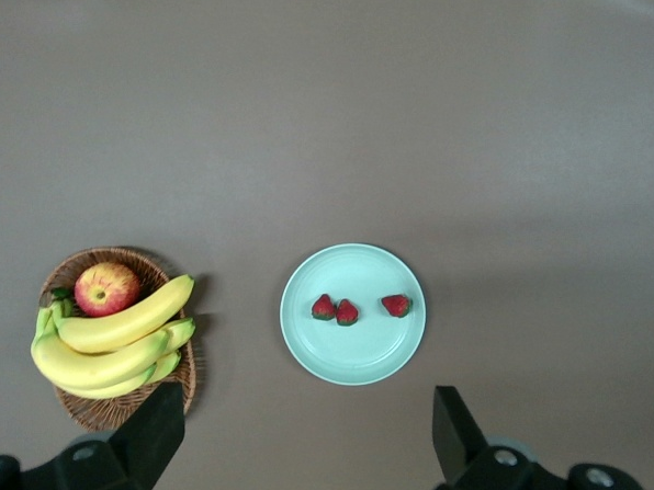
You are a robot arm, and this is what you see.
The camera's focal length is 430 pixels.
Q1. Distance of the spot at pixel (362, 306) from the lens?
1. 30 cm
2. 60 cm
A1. 2. 60 cm

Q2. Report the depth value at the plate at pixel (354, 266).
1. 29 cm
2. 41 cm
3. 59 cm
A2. 3. 59 cm

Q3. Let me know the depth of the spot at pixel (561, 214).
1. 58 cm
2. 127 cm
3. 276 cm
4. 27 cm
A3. 1. 58 cm

